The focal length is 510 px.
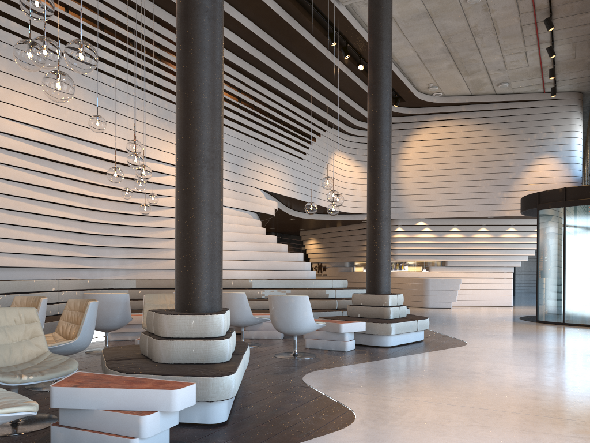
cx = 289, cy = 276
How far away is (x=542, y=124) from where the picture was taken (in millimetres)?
14374

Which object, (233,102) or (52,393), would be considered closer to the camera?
(52,393)

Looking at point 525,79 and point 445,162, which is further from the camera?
point 445,162

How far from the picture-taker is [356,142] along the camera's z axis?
15.6 m

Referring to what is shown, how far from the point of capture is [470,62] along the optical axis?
40.3ft

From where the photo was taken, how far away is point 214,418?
132 inches

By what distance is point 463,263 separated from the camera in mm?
16207

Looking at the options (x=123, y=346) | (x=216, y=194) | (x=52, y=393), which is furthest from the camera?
(x=123, y=346)

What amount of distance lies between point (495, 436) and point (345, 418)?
0.98m

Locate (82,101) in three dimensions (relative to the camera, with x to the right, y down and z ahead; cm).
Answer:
(-289, -245, 710)

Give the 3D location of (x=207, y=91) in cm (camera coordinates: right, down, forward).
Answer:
(-63, -142, 390)

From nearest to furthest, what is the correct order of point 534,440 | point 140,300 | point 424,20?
point 534,440 → point 140,300 → point 424,20

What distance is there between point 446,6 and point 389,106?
140 inches

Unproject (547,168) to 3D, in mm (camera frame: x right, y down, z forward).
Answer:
(7306, -3043, 14354)

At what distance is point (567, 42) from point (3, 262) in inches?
471

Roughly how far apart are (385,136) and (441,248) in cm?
895

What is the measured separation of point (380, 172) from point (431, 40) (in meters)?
5.24

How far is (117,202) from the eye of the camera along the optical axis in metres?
8.17

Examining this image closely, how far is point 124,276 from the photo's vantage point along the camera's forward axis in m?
8.76

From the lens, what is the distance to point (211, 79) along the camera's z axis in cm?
391

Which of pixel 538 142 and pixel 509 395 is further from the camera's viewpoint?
pixel 538 142

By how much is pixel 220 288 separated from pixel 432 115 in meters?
13.0

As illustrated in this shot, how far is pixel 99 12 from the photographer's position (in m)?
7.53
